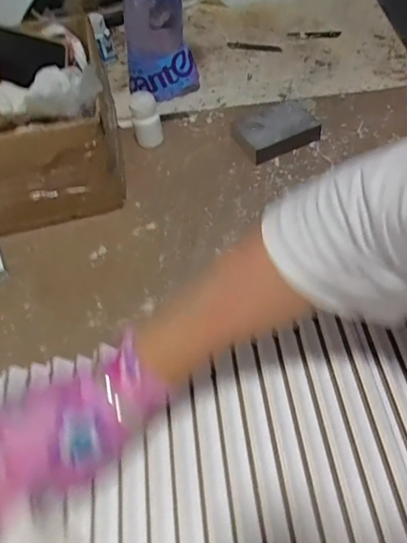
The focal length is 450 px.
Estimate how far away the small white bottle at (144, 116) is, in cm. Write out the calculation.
Opposite edges: (140, 91), (152, 148)
Real span ≈ 7.8 cm
Apparent span = √((152 − 140)² + (148 − 91)²) = 58 px
Distance from the camera = focal length × real span ÷ apparent span = 450 × 7.8 ÷ 58 = 60.5 cm
